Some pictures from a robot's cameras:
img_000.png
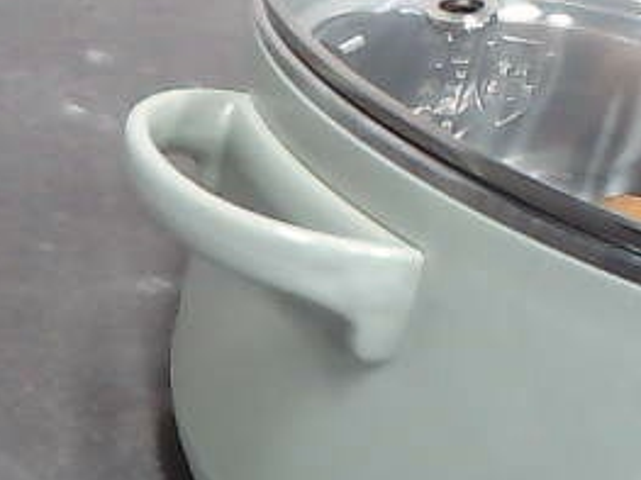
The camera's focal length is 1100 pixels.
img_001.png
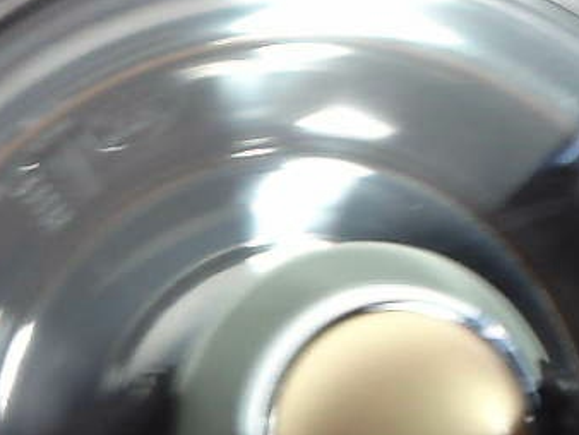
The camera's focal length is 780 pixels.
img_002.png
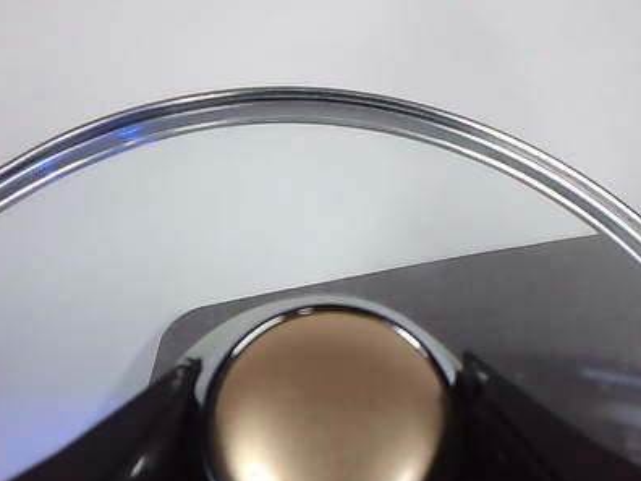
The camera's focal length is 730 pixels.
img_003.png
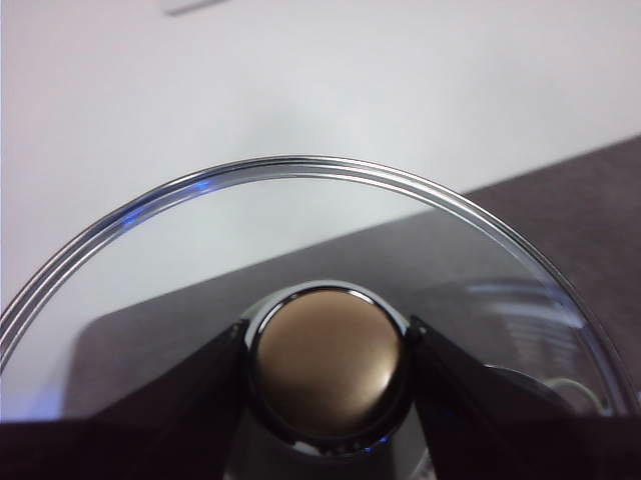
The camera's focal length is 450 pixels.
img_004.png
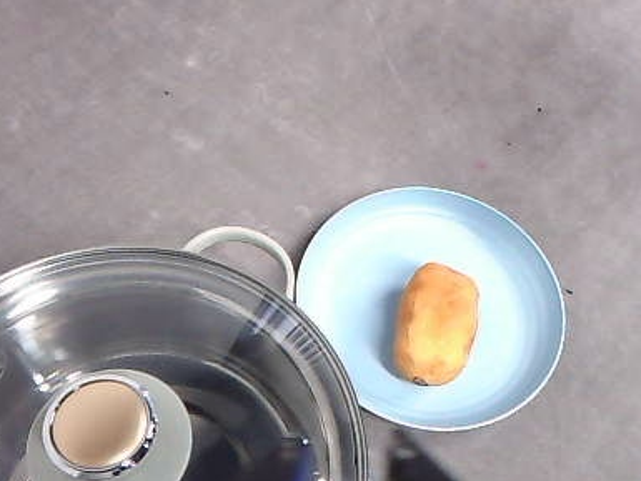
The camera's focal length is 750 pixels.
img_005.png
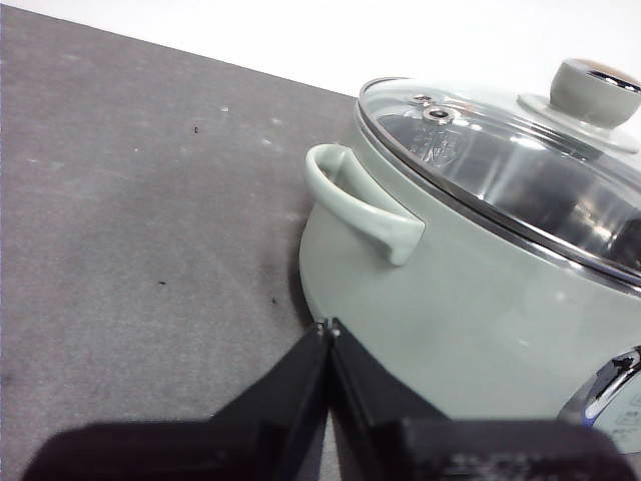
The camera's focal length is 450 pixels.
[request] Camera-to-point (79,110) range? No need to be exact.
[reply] 44 cm
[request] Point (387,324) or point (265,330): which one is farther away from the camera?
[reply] Point (265,330)
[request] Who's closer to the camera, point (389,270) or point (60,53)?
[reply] Point (389,270)
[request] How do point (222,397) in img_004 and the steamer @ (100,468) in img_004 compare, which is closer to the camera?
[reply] The steamer @ (100,468) in img_004
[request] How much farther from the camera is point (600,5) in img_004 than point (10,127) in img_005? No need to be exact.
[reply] 38 cm
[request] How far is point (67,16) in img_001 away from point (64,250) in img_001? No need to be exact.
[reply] 6 cm
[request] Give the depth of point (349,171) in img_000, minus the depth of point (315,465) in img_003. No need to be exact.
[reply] 10 cm
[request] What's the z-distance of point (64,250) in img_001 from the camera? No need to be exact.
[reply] 20 cm
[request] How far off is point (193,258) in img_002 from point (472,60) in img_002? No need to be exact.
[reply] 37 cm
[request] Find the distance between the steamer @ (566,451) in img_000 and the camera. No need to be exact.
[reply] 20 cm
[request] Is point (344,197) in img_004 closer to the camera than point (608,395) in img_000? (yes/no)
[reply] No
